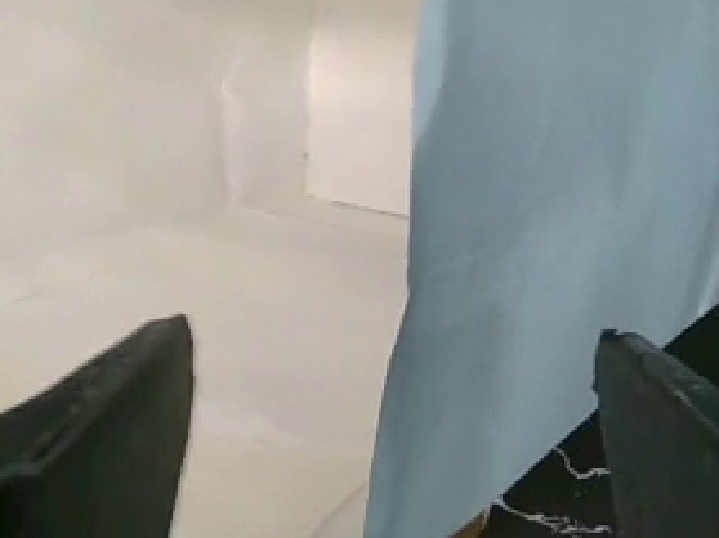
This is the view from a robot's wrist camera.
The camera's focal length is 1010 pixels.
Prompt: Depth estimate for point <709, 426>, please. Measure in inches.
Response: 4.0 in.

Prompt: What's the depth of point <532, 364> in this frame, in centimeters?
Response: 19.9 cm.

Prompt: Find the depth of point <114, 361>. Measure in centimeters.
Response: 12.4 cm.

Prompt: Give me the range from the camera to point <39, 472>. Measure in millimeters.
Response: 89 mm.

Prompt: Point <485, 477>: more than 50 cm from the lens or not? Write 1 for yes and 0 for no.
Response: 0

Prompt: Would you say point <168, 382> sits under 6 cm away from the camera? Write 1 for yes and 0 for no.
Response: 0

